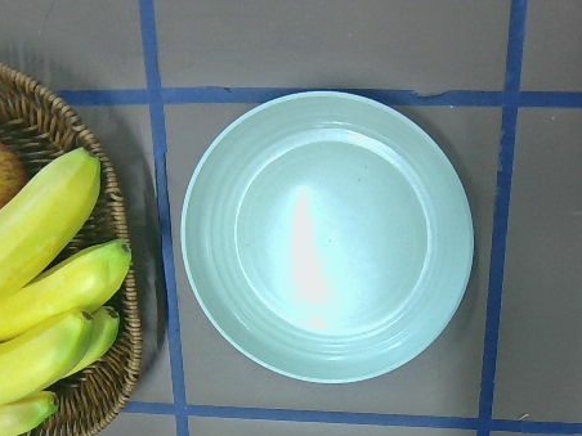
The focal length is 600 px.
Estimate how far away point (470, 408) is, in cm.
45.8
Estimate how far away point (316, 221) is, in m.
0.42
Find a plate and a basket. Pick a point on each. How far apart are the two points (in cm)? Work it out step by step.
Plate: pixel (326, 238), depth ~ 42.1 cm
Basket: pixel (3, 103), depth ~ 40.1 cm
Difference across the image ~ 23.2 cm
Depth difference = 42.1 - 40.1 = 2.0 cm
Distance = sqrt(difference across the image**2 + depth difference**2) = sqrt(23.2**2 + 2.0**2) = 23.3 cm
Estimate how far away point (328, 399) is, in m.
0.46
